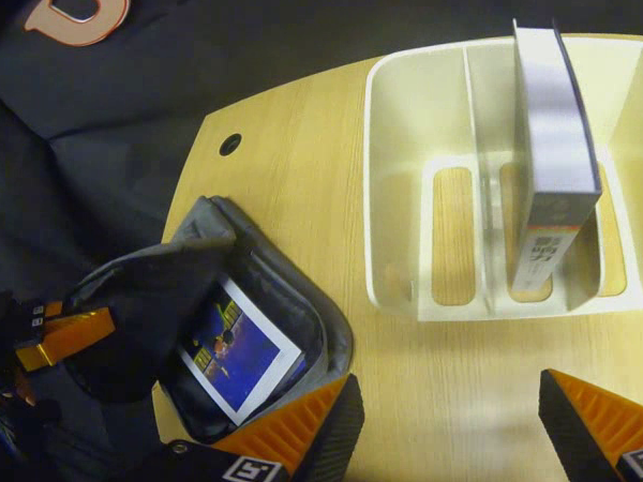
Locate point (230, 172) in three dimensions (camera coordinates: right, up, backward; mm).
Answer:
(-171, 136, -603)

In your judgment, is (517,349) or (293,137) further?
(293,137)

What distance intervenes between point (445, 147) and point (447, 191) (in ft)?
0.194

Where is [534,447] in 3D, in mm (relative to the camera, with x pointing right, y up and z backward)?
(180, -229, -224)

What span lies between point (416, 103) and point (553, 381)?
295 mm

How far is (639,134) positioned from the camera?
0.628 ft

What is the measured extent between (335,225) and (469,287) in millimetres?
188

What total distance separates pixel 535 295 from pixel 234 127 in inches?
25.06

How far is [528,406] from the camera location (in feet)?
0.794

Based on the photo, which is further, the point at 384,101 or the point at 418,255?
the point at 418,255

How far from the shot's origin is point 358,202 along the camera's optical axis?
1.402 ft

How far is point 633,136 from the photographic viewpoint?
0.205 meters

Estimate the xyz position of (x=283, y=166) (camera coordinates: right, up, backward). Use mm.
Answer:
(-65, 130, -530)

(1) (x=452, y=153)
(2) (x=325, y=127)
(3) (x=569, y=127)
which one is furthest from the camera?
(2) (x=325, y=127)

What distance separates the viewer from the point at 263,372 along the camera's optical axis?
37.1 centimetres

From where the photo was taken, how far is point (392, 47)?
0.494 metres

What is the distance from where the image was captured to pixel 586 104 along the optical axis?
0.766ft

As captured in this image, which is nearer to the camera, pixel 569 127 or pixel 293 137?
pixel 569 127

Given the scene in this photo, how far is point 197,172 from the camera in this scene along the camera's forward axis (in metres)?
0.671

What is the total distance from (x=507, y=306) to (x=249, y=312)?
29.3 centimetres

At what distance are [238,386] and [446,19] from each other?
0.647 m

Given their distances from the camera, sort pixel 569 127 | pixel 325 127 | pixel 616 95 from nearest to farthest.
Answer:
1. pixel 569 127
2. pixel 616 95
3. pixel 325 127

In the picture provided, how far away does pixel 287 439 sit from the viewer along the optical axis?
9.7 centimetres
